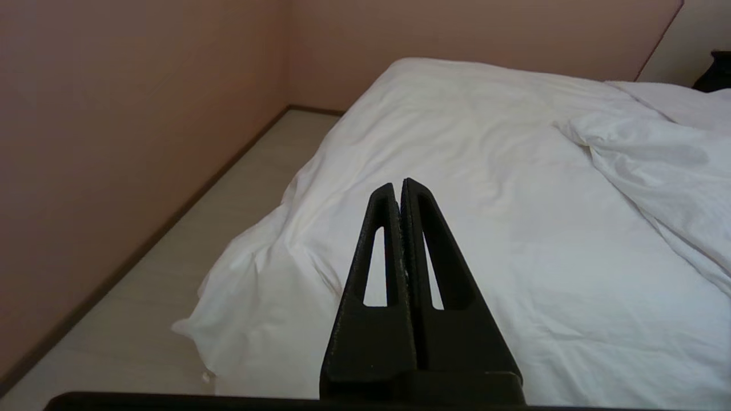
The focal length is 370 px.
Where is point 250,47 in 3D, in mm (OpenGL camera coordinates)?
(-647, 892, -2045)

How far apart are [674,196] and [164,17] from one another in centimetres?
161.4

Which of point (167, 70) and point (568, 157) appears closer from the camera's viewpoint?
point (568, 157)

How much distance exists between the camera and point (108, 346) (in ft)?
3.522

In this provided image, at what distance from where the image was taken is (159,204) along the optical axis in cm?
145.5

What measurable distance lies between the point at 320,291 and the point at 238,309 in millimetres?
150

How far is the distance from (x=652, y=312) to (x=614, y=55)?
2493mm

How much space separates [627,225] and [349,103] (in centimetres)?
236.1

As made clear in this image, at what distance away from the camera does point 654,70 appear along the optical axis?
7.950 ft

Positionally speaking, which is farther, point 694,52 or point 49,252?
point 694,52

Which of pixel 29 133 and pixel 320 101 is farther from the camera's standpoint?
pixel 320 101

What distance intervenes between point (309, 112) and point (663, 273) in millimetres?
2267

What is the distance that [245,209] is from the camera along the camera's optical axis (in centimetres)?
160.4

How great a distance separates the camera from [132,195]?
1303 mm

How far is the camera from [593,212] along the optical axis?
74.6cm

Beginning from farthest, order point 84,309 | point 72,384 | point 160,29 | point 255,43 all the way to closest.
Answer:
point 255,43
point 160,29
point 84,309
point 72,384

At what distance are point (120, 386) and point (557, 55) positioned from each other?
9.371ft

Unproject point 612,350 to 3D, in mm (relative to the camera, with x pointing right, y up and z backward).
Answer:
(371, -215, -556)

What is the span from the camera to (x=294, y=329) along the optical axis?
598 mm

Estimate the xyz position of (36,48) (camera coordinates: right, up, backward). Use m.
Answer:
(-0.810, 0.389, -0.898)

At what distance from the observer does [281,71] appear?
2.525 metres

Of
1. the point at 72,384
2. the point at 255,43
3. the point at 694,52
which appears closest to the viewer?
the point at 72,384

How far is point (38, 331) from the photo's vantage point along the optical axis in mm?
1020
